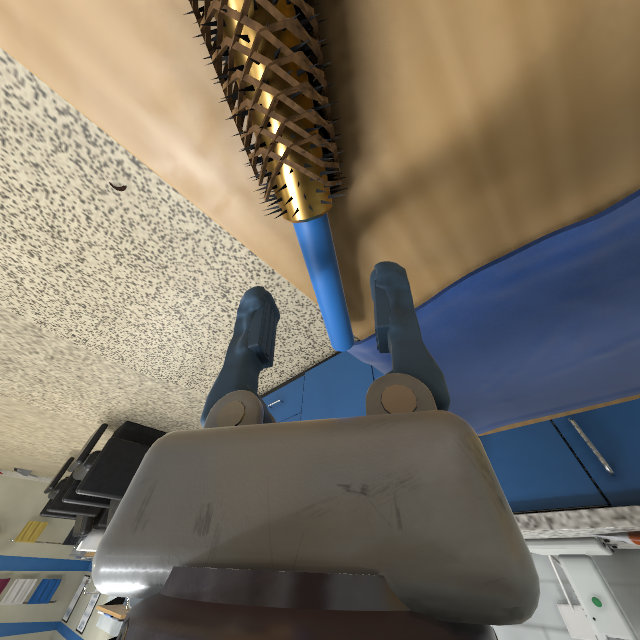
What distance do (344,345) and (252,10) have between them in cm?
18.4

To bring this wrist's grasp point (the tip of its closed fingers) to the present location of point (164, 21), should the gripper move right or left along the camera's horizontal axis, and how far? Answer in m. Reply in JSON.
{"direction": "left", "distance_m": 0.073}

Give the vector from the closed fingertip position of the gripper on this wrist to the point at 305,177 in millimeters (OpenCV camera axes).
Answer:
(-8, -56, -8)

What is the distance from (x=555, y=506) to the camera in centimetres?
53.0

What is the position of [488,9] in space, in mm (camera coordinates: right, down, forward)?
(74, -137, 103)

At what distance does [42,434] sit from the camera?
268.5 centimetres

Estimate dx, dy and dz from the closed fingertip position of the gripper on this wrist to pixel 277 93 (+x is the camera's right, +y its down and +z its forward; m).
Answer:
(-0.017, -0.072, -0.034)

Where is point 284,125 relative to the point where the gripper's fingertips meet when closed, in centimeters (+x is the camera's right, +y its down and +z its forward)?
(-1.5, -6.5, -2.7)

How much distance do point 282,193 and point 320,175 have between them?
0.070 ft

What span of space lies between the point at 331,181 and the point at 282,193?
0.03 m

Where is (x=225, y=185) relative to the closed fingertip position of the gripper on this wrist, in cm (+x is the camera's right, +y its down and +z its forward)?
(-6.3, -7.5, 3.1)

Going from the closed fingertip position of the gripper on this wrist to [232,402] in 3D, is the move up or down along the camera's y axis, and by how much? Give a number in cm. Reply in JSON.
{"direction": "down", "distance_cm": 4.0}

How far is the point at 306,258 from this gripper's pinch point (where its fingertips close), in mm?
41

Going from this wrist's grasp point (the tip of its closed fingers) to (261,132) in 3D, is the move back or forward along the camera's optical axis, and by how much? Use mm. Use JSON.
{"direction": "back", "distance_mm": 25}

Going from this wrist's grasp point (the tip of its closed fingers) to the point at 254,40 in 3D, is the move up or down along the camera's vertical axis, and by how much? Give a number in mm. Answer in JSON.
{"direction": "up", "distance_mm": 82}

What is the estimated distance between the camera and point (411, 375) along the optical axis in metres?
0.07

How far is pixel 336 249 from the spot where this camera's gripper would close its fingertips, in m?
0.07

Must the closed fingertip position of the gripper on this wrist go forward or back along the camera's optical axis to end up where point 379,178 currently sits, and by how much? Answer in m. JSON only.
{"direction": "forward", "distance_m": 0.026}

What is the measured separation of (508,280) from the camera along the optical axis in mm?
191

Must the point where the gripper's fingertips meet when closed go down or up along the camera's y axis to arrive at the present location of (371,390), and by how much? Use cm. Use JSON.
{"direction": "down", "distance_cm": 3.4}
